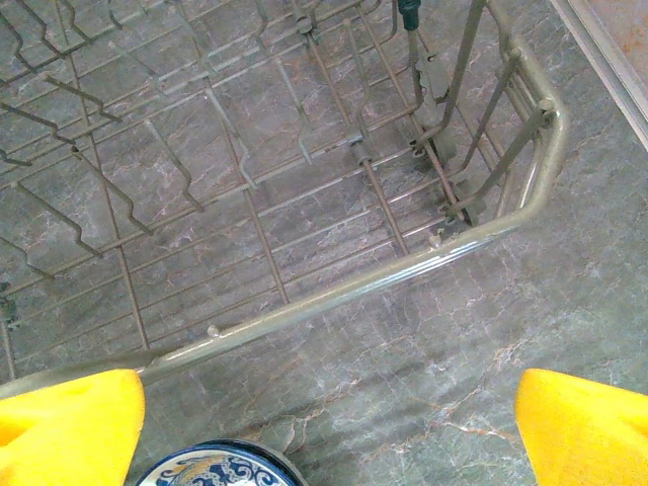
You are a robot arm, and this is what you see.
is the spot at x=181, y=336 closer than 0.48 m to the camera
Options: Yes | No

Yes

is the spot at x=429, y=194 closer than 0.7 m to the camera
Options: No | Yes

Yes

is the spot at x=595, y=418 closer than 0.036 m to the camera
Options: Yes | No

No

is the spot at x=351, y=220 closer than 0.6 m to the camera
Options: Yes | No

Yes

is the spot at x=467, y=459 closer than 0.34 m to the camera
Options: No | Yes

Yes

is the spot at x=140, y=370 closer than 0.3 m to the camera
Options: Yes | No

Yes

